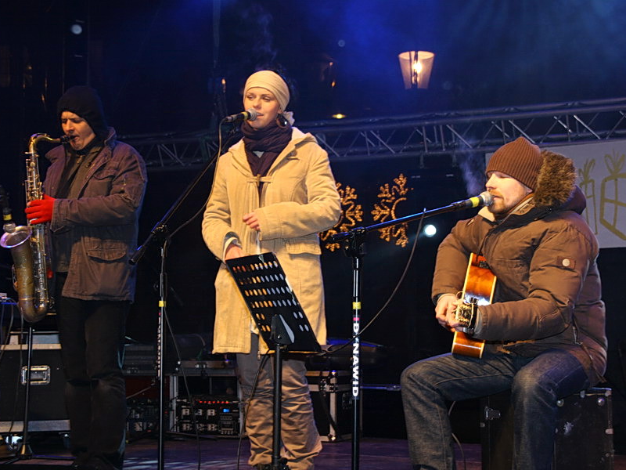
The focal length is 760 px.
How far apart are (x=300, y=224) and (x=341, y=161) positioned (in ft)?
15.1

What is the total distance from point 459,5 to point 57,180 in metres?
4.94

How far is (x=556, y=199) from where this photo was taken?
128 inches

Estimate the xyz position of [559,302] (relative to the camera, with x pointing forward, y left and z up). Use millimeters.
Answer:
(3032, -991, -272)

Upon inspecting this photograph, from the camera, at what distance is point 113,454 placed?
13.1 feet

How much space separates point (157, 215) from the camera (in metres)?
9.15

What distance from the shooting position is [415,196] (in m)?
7.86

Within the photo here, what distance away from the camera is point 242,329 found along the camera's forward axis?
3650mm

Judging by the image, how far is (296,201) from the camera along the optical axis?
3.82 m

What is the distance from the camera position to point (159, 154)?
856 cm

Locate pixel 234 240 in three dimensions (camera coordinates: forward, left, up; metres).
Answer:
(3.63, 0.37, -0.03)

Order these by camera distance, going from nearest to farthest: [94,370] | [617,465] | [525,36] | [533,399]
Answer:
[533,399], [94,370], [617,465], [525,36]

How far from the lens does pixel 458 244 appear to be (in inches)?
142

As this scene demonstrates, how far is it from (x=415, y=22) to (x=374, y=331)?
3.25 meters

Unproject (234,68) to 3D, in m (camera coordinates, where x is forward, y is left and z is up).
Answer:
(8.20, 0.85, 1.79)

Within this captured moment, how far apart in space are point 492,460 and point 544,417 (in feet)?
1.79

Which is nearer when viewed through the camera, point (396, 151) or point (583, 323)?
point (583, 323)

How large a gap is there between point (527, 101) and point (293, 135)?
431cm

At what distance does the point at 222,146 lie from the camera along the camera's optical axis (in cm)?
348

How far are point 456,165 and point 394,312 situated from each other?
1.66 metres

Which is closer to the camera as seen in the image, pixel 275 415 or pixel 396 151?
pixel 275 415

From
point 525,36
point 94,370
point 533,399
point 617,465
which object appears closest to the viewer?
point 533,399

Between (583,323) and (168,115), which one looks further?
(168,115)
